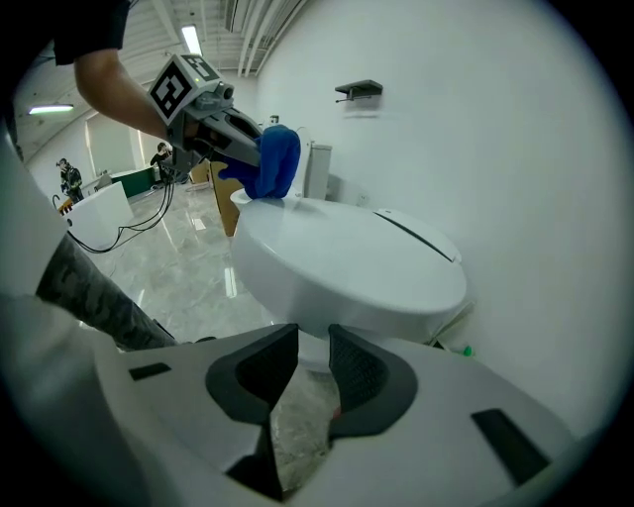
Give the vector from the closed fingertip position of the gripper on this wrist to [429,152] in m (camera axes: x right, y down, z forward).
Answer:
(0.455, -0.444, 0.340)

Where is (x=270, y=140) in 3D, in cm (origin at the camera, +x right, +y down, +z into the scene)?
(-5.1, -12.5, 14.2)

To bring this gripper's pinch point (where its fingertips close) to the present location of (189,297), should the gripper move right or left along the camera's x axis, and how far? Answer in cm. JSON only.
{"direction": "left", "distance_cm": 71.8}

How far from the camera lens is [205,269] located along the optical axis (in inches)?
33.99

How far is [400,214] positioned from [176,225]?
6.297 ft

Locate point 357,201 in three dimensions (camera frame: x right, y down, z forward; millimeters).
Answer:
(250, -306, 875)

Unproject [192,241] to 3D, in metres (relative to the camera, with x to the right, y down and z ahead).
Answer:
(-1.054, -0.089, 1.068)

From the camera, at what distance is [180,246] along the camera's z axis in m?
0.999

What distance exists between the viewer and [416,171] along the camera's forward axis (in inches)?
20.51

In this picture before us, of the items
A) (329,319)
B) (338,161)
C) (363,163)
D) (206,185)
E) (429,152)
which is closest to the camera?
(329,319)

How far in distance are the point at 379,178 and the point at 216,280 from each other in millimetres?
1099

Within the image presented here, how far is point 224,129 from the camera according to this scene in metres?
0.131

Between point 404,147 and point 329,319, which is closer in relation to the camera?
point 329,319

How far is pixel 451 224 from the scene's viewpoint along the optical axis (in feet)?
1.488

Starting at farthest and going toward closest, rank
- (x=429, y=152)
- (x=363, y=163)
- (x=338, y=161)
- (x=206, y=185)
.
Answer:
(x=206, y=185), (x=338, y=161), (x=363, y=163), (x=429, y=152)

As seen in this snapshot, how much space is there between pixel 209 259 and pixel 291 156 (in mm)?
1071

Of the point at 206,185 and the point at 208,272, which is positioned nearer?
the point at 208,272

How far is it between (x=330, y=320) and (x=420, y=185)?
68.4cm

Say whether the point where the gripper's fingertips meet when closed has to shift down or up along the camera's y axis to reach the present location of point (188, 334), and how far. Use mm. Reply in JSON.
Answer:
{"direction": "down", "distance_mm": 347}

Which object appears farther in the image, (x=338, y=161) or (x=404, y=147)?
(x=338, y=161)

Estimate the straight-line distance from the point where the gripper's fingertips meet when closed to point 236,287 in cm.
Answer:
84.8

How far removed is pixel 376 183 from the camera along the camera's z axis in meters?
0.719

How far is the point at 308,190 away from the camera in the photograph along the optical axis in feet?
2.841

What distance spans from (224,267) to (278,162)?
955 mm

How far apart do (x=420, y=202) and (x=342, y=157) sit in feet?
1.961

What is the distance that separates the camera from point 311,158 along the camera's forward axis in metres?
0.751

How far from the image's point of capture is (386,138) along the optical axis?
0.585 meters
